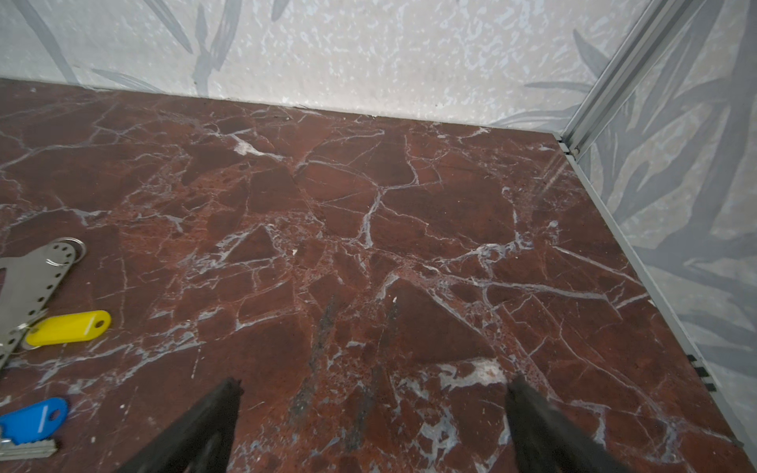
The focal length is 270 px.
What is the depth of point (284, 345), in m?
0.205
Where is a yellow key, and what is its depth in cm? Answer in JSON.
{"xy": [69, 328], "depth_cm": 19.6}
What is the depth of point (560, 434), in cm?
6.7
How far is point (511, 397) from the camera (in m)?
0.094
